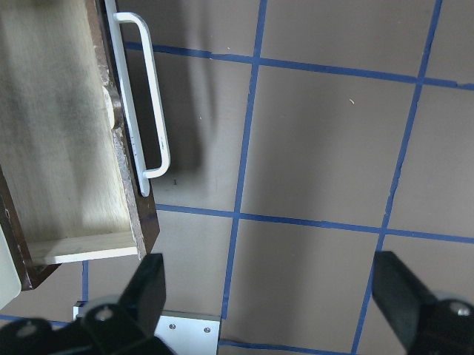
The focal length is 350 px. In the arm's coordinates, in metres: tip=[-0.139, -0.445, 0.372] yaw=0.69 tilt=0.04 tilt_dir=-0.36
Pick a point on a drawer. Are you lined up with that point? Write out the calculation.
Drawer: at (75, 205)
Where the gripper would land: (251, 144)
Gap right in the image ≈ -0.215 m
Gap up in the image ≈ -0.052 m
Image right, in the arm's axes = (cos(yaw), sin(yaw)) = (cos(0.69), sin(0.69)) = (0.771, 0.637)
Image up, in the arm's axes = (-sin(yaw), cos(yaw)) = (-0.637, 0.771)
Move = gap right · image right + gap up · image up = -0.215 · (0.771, 0.637) + (-0.052) · (-0.637, 0.771) = (-0.133, -0.177) m
Goal = tip + move = (-0.139, -0.445) + (-0.133, -0.177) = (-0.272, -0.622) m
Distance to move = √((-0.133)² + (-0.177)²) = 0.221 m
Lined up (within 0.02 m)? 0.221 ≥ 0.02, so no
